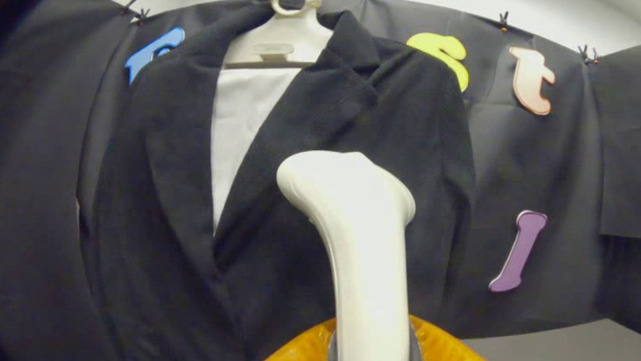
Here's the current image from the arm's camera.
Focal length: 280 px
Seen from the camera, the white shirt at <243, 123> lies at a depth of 249mm.
From the viewpoint of this photo, the dark jacket at <272, 216> is 224mm away.
The image puts the white garment steamer at <363, 299> at a depth of 103mm.
As for the point at <583, 74> and the point at <267, 352>, the farther away is the point at <583, 74>.
The distance of the white garment steamer at <363, 299> from the white shirt at <243, 123> is about 205mm.
Between the point at <458, 66> and the point at <248, 358>, the one lying at greater depth is the point at <458, 66>.
